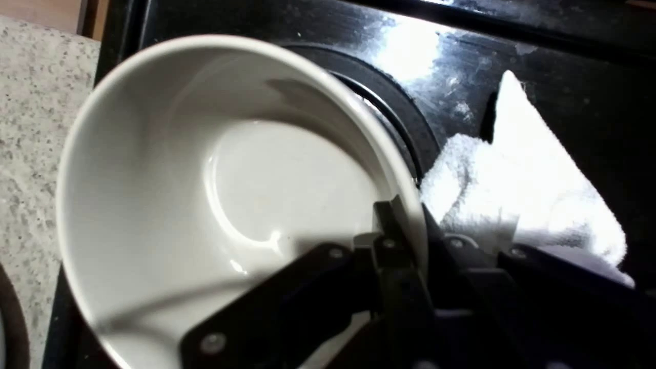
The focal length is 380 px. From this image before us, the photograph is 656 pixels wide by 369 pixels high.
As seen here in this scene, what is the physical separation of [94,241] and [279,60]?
11.3 cm

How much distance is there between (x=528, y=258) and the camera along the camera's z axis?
4.60 inches

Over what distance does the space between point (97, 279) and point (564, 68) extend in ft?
0.809

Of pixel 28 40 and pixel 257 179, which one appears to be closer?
pixel 257 179

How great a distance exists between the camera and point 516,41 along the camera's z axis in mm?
200

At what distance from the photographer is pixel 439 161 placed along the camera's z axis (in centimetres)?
19.8

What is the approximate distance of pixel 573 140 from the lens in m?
0.200

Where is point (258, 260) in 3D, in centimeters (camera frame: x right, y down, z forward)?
(-4.2, 4.3, 21.7)

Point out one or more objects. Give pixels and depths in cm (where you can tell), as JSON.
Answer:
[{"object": "white cloth", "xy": [537, 174], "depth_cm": 18.5}, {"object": "burner ring", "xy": [394, 97]}, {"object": "small cream-white bowl", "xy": [286, 179], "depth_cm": 20.6}]

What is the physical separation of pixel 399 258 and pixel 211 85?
4.17 inches

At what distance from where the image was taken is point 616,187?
19.9 centimetres

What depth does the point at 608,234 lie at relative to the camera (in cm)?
18.0

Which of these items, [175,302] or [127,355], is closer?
[127,355]

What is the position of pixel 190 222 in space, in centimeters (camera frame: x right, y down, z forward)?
(-7.6, 2.0, 20.5)

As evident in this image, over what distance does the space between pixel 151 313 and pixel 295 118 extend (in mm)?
116

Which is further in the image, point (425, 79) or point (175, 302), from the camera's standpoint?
point (425, 79)

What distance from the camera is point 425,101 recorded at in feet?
0.698

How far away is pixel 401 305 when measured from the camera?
0.295 ft
